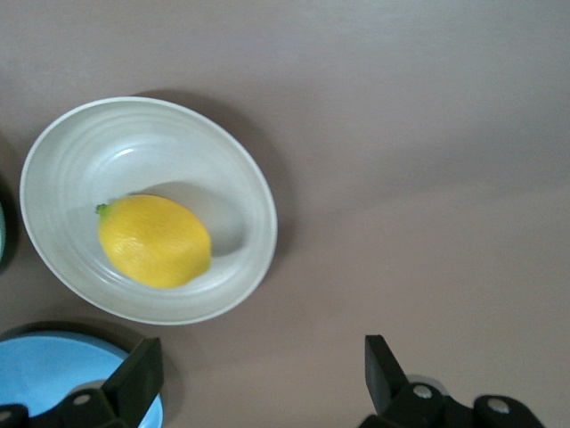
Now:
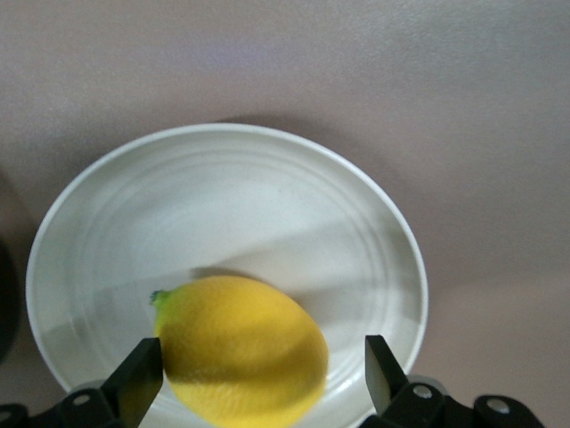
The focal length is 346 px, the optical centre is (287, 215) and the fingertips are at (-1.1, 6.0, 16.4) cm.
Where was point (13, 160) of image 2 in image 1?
[6, 122]
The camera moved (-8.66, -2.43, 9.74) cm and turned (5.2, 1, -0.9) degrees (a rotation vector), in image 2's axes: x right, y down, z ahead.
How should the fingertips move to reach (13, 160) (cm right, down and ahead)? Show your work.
Match in image 1: (6, 122)
Lens distortion: small, but the point shifts too little to triangulate reliably
Depth: about 17.6 cm
Right of the camera: about -14.1 cm
Down from the camera: about -2.8 cm
From the fingertips = (right, down, depth) - fingertips = (-14.1, -2.8, 17.6) - (-1.1, 6.0, 16.4) = (-13.0, -8.8, 1.2) cm
Would the fingertips close on that exact spot? no
